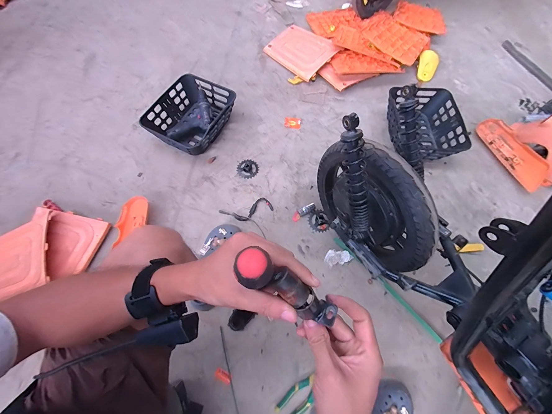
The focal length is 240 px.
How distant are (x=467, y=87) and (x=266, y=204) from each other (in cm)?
125.0

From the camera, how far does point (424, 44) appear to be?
1.248m

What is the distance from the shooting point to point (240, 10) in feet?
4.677

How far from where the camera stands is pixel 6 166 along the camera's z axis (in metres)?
0.902

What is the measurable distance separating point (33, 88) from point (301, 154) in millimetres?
1197

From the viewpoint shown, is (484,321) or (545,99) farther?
(545,99)

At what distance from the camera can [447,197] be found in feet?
3.170

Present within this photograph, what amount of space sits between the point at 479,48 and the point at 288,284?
1946 mm

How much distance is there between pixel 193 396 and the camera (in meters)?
0.660

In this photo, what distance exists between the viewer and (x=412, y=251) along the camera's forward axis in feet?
1.787

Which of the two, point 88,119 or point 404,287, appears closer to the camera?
point 404,287

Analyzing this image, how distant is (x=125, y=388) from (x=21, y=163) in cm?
104.2

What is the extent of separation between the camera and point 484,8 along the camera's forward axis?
164.7cm

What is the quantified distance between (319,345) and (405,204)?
14.79 inches

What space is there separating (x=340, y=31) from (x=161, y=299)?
1.508 meters

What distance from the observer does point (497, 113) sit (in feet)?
3.820

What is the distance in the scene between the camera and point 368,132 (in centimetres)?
108.6

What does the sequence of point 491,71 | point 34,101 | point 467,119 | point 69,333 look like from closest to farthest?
point 69,333, point 34,101, point 467,119, point 491,71

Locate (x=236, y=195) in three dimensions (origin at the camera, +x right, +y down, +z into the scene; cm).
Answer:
(-15.1, -4.4, 90.5)

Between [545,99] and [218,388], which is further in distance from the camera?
[545,99]

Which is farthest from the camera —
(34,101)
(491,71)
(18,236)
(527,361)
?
(491,71)

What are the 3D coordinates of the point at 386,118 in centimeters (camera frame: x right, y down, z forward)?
(52.2, -41.9, 111.5)

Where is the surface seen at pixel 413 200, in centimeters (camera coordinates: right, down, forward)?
(28.4, -1.4, 48.6)
